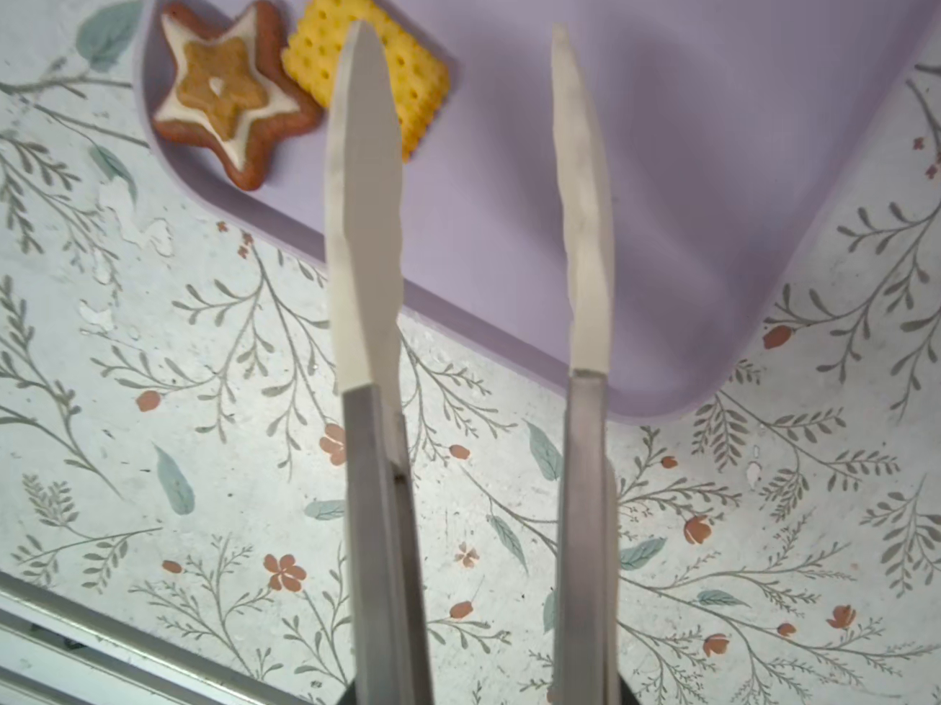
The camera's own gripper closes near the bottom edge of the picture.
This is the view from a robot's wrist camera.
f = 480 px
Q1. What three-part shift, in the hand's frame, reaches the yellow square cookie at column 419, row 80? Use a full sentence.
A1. Seen from the gripper's frame, the fingertips reach the yellow square cookie at column 419, row 80 by moving 0.9 in to the left, 4.3 in up and 4.8 in forward.

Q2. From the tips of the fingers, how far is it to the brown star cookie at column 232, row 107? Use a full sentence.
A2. From the fingertips, the distance to the brown star cookie at column 232, row 107 comes to 6.8 in.

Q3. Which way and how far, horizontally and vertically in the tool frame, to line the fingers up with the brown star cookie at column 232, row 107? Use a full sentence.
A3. The alignment correction needed for the brown star cookie at column 232, row 107 in the end effector's frame is 3.2 in to the left and 4.0 in up.

